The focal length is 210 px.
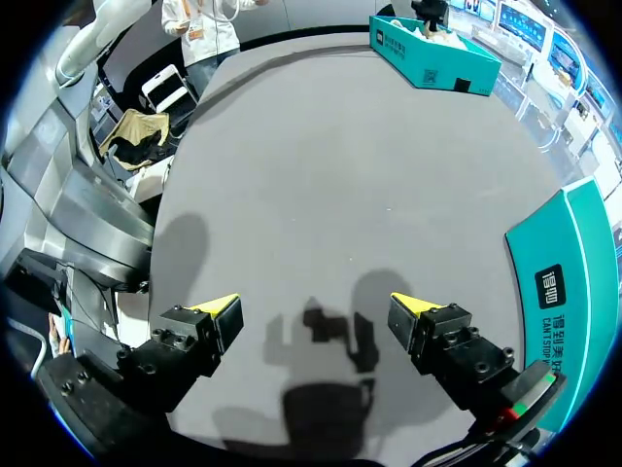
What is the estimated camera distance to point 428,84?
373 mm

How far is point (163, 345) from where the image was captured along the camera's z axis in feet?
0.164

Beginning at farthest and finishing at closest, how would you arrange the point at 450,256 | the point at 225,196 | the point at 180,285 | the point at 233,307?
the point at 225,196
the point at 180,285
the point at 450,256
the point at 233,307

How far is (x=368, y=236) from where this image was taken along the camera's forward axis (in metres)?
0.261

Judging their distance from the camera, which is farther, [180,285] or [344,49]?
[344,49]

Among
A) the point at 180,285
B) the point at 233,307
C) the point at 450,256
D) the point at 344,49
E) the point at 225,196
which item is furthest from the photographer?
the point at 344,49

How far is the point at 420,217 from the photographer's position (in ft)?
0.856

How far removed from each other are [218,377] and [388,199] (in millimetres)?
350

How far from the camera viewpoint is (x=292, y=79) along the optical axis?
0.462 meters

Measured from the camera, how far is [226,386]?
0.196 metres

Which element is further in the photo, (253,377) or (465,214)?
(465,214)

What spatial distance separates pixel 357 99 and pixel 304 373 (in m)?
0.496

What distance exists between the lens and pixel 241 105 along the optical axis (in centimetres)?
43.8

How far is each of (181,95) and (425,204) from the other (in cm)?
213.8

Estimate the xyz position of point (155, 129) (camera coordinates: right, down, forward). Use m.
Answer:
(-1.387, -0.817, 1.254)

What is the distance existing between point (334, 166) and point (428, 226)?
166mm

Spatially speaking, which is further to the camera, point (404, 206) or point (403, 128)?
point (403, 128)

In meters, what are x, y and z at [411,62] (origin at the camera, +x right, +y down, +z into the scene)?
(0.242, -0.404, 0.357)

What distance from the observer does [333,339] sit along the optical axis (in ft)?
0.706

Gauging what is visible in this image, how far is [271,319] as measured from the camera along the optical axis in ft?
0.766

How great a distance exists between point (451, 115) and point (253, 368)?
591mm

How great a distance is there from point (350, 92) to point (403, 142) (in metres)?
0.191

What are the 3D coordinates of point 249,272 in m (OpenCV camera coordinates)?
(-0.089, 0.066, 0.262)
